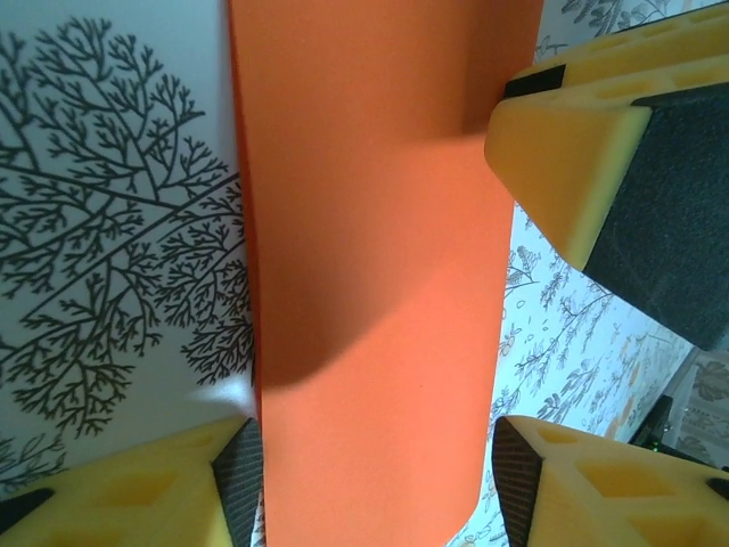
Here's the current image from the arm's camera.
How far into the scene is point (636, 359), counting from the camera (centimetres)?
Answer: I'd say 35.1cm.
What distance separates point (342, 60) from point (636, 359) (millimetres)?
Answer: 361mm
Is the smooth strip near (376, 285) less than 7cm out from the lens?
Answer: no
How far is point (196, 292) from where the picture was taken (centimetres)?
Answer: Approximately 7.8cm.
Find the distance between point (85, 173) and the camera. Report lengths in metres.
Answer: It's 0.062m away.
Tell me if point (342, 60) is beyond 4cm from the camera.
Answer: yes
